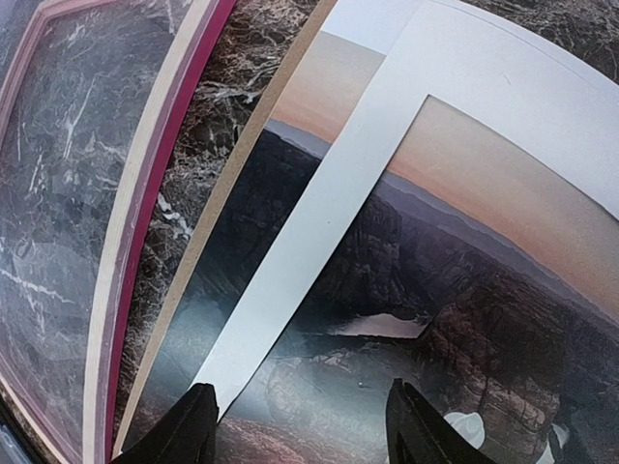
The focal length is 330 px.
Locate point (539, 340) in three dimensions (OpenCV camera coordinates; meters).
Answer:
(0.101, 0.046, 0.110)

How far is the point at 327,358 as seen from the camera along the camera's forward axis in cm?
14.0

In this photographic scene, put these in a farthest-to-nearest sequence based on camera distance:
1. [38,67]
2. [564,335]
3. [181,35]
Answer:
[38,67], [181,35], [564,335]

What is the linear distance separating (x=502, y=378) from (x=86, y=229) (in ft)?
0.870

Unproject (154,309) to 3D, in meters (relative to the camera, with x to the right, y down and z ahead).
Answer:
(-0.086, 0.045, 0.179)

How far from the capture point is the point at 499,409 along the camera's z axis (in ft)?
0.373

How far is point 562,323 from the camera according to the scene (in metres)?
0.107

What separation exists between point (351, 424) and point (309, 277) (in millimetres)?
72

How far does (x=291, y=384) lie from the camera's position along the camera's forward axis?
14.5cm

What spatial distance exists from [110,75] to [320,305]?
22.7 cm

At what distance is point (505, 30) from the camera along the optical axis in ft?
0.387

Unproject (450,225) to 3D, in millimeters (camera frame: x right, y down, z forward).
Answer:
(61, -3, 126)

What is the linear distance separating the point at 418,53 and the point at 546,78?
0.063m

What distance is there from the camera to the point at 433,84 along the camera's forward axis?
129mm

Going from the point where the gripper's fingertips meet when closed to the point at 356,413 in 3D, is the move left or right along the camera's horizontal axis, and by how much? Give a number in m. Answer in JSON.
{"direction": "right", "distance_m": 0.025}

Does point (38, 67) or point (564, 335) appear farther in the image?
point (38, 67)

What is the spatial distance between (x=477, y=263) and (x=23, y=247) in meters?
0.362

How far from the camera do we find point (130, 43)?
20.3 centimetres

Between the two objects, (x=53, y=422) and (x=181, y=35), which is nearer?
(x=181, y=35)

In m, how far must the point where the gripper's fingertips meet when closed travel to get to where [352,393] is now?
0.051

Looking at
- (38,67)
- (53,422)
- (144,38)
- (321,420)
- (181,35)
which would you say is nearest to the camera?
(321,420)

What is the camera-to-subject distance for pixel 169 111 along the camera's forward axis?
16.5cm

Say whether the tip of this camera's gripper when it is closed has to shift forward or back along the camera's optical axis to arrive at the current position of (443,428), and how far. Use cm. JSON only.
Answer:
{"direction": "back", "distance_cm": 3.0}

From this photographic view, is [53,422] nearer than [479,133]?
No

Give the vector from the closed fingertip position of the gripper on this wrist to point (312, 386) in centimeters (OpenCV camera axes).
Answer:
(0.5, 1.8, 4.8)

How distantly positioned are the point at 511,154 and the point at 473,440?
12.8 centimetres

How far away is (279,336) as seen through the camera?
147 mm
